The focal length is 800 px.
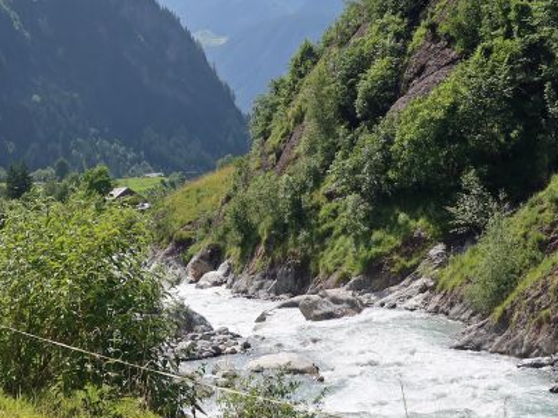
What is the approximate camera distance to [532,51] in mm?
57349

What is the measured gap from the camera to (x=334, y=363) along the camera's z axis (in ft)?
120

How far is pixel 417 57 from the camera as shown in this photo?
70183 mm

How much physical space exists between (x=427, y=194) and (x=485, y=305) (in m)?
18.3

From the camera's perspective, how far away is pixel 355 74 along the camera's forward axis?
76609mm

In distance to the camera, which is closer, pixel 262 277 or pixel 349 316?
pixel 349 316

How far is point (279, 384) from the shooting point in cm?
1803

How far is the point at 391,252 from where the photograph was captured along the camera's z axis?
56329mm

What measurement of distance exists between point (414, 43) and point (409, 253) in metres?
24.9

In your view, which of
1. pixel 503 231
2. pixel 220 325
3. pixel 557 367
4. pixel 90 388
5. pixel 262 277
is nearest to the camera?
pixel 90 388

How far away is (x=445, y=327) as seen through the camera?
1688 inches

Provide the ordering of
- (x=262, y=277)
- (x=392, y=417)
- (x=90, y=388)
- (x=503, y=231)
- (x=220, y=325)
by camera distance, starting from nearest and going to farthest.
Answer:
1. (x=90, y=388)
2. (x=392, y=417)
3. (x=503, y=231)
4. (x=220, y=325)
5. (x=262, y=277)

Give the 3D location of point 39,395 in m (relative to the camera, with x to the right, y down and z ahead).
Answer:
(-4.56, 3.52, 15.30)

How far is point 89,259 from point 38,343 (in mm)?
1880

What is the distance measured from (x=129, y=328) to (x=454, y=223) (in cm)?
4095

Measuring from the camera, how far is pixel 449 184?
5712 cm

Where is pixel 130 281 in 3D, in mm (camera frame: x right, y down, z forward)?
(-2926, 1416, 15783)

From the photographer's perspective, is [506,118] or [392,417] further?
[506,118]

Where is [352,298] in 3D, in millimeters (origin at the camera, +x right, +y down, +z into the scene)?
(4778, 5770, 52699)

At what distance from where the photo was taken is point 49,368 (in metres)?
15.6

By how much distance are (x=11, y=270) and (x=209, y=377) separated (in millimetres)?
18099

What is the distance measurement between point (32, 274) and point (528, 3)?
54156 mm
